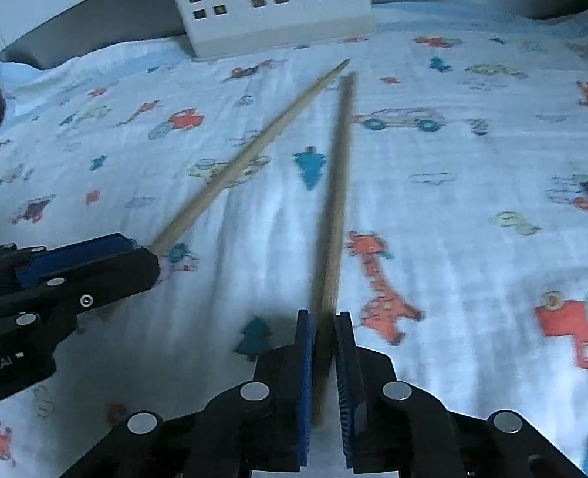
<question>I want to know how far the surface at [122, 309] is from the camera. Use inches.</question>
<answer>Roughly 6in.</answer>
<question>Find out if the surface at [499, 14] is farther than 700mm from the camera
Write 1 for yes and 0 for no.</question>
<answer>0</answer>
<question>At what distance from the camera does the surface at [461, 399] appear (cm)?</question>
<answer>Roughly 10cm.</answer>
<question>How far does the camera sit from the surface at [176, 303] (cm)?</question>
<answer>Roughly 15cm.</answer>
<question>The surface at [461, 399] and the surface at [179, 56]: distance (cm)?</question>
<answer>Roughly 42cm.</answer>
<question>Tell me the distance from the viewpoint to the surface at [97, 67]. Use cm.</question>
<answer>Roughly 39cm.</answer>
